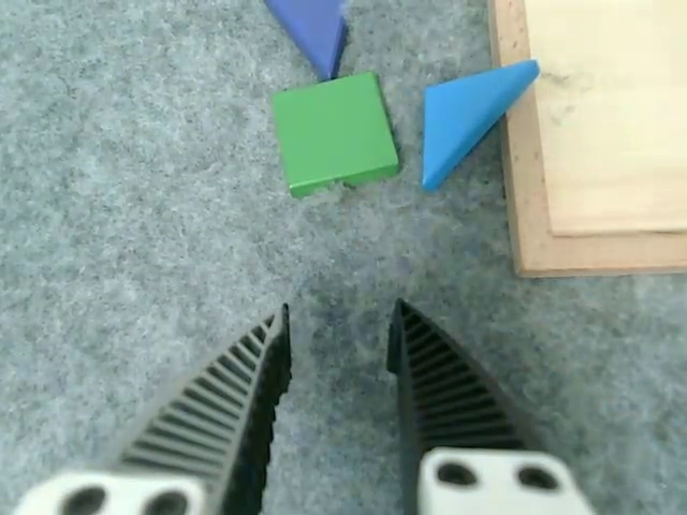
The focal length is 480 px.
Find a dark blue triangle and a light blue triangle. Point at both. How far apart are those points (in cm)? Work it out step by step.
Dark blue triangle: at (311, 28), depth ≈ 16.5 cm
Light blue triangle: at (464, 106), depth ≈ 14.7 cm
Offset across the image ≈ 5.7 cm
Depth offset = 16.5 - 14.7 = 1.8 cm
Distance = √(offset across the image² + depth offset²) = √(5.7² + 1.8²) = 6.0 cm
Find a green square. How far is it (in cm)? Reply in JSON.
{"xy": [332, 131], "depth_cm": 15.5}
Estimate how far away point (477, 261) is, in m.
0.151
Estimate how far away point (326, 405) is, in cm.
14.6
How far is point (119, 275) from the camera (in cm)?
16.1
